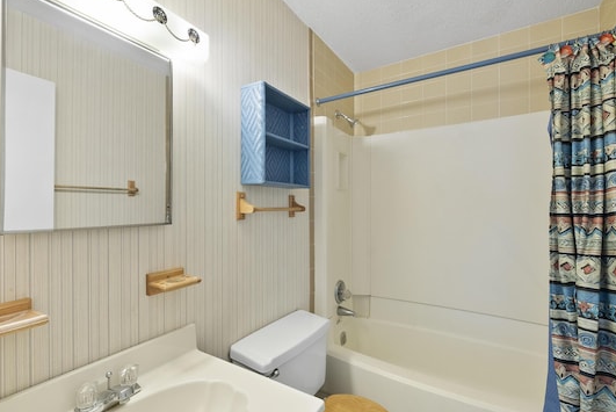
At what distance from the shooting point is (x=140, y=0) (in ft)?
2.85

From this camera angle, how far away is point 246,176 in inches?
51.3

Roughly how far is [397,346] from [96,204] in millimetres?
2095

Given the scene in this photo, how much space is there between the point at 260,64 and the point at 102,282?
3.93 feet

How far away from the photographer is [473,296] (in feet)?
6.45

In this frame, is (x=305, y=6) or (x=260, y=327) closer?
(x=260, y=327)

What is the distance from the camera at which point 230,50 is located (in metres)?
1.29

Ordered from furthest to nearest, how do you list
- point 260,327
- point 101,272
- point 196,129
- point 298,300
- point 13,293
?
point 298,300
point 260,327
point 196,129
point 101,272
point 13,293

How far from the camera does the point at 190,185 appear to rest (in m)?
1.09

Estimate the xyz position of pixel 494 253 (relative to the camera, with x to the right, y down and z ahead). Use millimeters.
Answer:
(1206, 311, 1925)

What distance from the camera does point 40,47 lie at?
711mm

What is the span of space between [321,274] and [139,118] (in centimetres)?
134

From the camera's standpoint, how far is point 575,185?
117 centimetres

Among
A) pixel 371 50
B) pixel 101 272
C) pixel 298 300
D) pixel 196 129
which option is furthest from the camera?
pixel 371 50

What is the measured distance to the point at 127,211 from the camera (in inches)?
34.5

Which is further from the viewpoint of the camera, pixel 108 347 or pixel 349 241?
pixel 349 241

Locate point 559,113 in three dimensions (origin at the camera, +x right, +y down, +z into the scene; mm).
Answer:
(1020, -375, 1236)

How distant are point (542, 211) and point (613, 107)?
862 millimetres

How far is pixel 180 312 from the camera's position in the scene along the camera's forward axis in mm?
1039

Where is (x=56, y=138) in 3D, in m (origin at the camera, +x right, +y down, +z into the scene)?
(-0.65, -0.17, 0.73)

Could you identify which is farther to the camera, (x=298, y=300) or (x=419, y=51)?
(x=419, y=51)

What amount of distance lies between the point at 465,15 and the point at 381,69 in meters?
0.72

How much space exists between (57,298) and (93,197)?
28 centimetres
